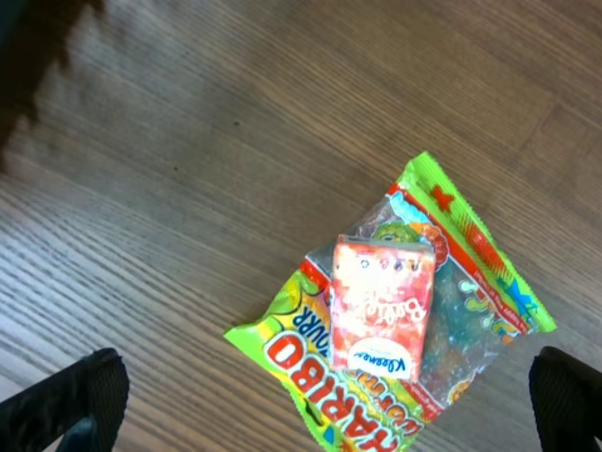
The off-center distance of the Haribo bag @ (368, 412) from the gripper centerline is 0.02m to the right.
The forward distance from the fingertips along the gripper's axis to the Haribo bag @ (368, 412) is 0.10m.
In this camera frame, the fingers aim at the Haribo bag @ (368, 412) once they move down.
